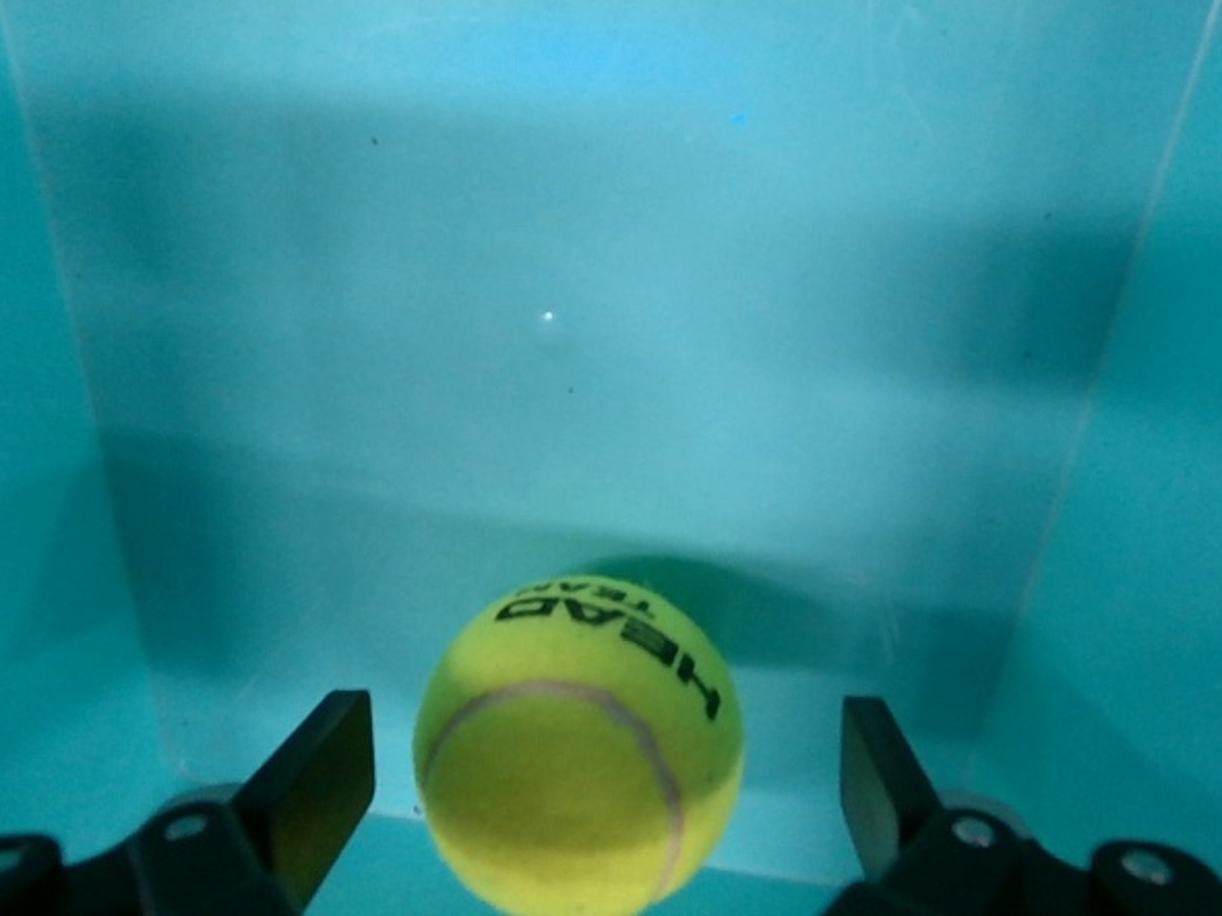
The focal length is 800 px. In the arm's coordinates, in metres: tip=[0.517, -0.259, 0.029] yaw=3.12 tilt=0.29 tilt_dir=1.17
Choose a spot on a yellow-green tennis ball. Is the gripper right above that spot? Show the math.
Yellow-green tennis ball: at (582, 730)
Going straight down, the gripper lands at: (614, 714)
Error right in the image ≈ -0.002 m
Error up in the image ≈ 0.014 m
Image right, in the arm's axes = (cos(yaw), sin(yaw)) = (cos(3.12), sin(3.12)) = (-1.000, 0.022)
Image up, in the arm's axes = (-sin(yaw), cos(yaw)) = (-0.022, -1.000)
Move = error right × image right + error up × image up = -0.002 × (-1.000, 0.022) + 0.014 × (-0.022, -1.000) = (0.002, -0.014) m
New position = tip + move = (0.517, -0.259) + (0.002, -0.014) = (0.519, -0.273) m
Distance to move = √(0.002² + (-0.014)²) = 0.014 m
Lined up (within 0.02 m)? 0.014 < 0.02, so yes
